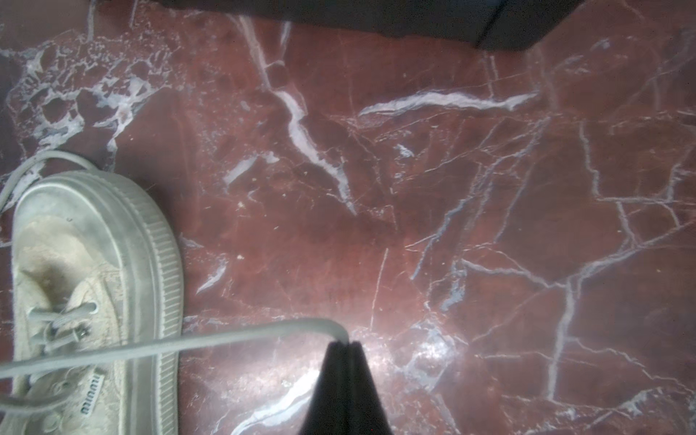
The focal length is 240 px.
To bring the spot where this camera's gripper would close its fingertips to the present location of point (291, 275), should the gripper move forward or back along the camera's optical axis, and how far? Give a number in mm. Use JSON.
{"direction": "forward", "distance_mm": 101}

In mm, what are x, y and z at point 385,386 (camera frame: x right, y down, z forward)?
(34, 124, 188)

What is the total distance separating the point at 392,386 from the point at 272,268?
12.7cm

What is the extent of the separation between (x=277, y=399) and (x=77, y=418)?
0.123m

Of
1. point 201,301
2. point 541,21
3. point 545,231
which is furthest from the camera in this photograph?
point 201,301

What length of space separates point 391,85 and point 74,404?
11.61 inches

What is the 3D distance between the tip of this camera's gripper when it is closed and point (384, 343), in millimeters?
108

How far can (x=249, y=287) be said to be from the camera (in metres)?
0.199

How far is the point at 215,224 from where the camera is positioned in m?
0.203

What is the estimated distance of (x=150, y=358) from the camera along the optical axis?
0.176 metres

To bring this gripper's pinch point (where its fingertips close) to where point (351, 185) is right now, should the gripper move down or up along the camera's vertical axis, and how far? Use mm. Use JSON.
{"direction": "up", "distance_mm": 72}

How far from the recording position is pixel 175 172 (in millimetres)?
207

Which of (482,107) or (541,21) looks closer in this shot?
(541,21)

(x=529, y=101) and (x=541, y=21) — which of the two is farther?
(x=529, y=101)

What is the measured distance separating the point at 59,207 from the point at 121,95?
109 millimetres

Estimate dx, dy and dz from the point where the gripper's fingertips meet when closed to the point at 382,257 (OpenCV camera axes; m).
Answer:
(0.031, -0.019, 0.095)

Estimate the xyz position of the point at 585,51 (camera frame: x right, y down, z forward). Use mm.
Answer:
(181, -112, 180)

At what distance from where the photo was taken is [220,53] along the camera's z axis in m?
0.206

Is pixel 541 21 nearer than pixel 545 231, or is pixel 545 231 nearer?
pixel 541 21

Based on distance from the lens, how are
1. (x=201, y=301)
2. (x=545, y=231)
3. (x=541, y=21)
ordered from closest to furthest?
(x=541, y=21), (x=545, y=231), (x=201, y=301)

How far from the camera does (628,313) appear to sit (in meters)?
0.174

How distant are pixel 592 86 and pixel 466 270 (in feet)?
0.513

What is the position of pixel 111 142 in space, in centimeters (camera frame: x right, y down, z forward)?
(-20.1, -5.8, 21.3)

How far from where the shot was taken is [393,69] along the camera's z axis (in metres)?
0.192

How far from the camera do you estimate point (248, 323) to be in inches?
7.82

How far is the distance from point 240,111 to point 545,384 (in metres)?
0.305

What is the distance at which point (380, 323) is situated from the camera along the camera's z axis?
7.46 inches
